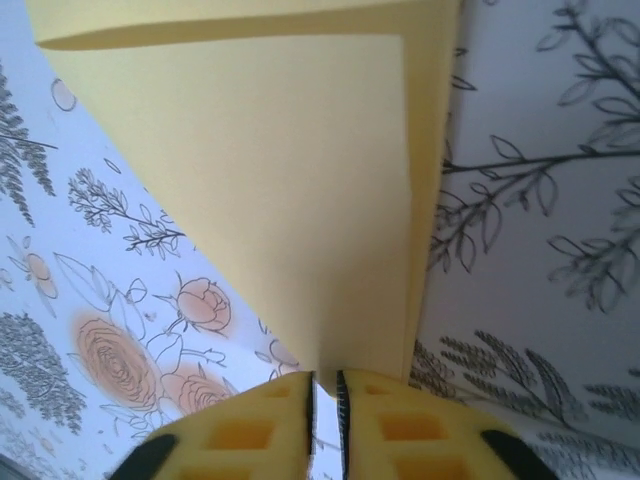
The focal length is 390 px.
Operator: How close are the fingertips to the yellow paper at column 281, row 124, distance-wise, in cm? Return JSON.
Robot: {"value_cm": 6.1}
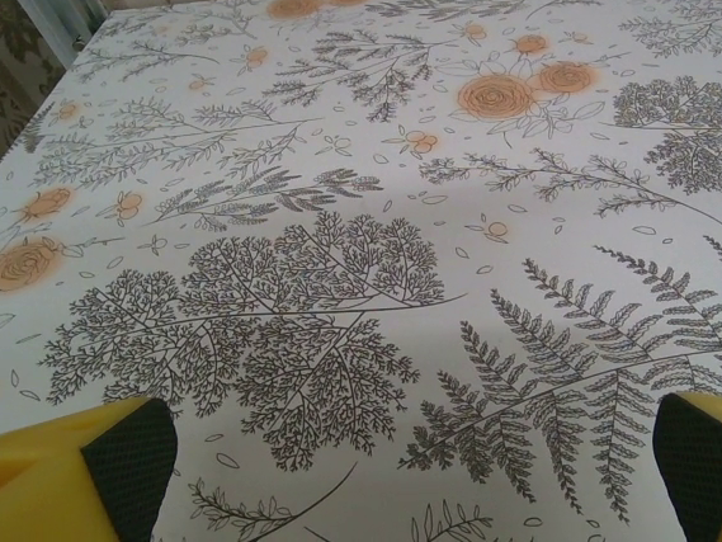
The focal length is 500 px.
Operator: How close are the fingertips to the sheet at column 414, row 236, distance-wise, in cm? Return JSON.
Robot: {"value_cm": 12.2}
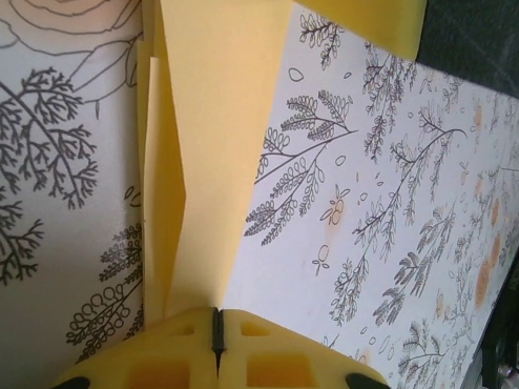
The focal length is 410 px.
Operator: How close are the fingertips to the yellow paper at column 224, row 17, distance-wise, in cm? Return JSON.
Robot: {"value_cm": 6.9}
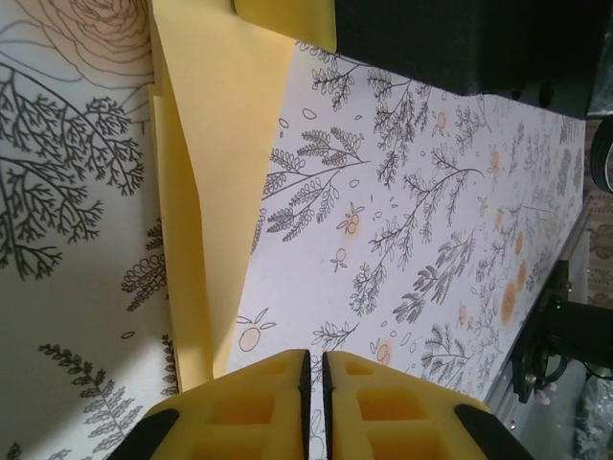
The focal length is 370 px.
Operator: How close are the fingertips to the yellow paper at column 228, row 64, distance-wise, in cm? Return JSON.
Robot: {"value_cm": 8.6}
